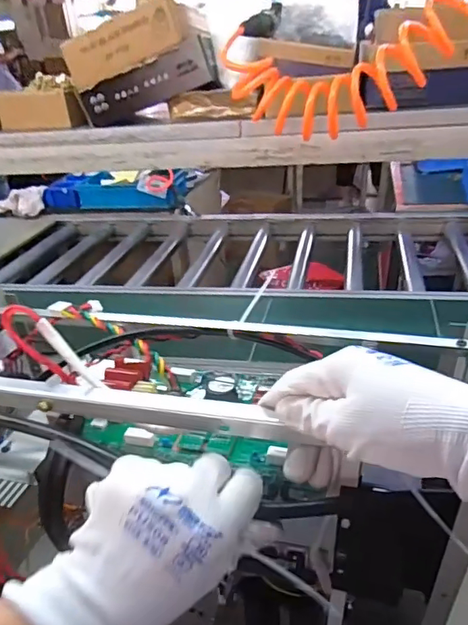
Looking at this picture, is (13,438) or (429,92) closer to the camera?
(13,438)

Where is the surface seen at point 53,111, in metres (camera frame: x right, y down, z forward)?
(-0.290, -0.299, 0.882)

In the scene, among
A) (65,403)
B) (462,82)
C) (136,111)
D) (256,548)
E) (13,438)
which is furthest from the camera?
(136,111)

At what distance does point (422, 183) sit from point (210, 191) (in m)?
0.911

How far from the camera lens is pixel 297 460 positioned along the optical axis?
0.958 ft

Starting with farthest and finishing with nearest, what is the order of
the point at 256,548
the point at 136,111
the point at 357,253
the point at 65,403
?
1. the point at 357,253
2. the point at 136,111
3. the point at 65,403
4. the point at 256,548

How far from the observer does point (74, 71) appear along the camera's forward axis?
2.681 ft

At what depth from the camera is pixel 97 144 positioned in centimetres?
85.6

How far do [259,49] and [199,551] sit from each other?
0.717 metres

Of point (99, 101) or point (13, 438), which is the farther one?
point (99, 101)

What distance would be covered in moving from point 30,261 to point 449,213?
1.419 meters

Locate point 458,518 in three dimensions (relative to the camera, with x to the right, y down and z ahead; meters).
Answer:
(0.121, 0.113, 0.244)

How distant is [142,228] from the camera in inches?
75.92

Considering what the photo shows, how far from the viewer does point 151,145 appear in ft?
2.801

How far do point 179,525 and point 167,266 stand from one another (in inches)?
69.34

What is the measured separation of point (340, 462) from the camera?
29.3 centimetres

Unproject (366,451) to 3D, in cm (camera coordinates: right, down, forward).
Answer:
(6.7, 7.2, 23.6)

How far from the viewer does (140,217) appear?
6.606 feet

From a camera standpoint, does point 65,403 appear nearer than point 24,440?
Yes

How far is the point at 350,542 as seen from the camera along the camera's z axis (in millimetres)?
327

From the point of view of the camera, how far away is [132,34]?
0.777 meters

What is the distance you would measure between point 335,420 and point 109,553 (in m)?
0.136

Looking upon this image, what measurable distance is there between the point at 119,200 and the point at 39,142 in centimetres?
119.3
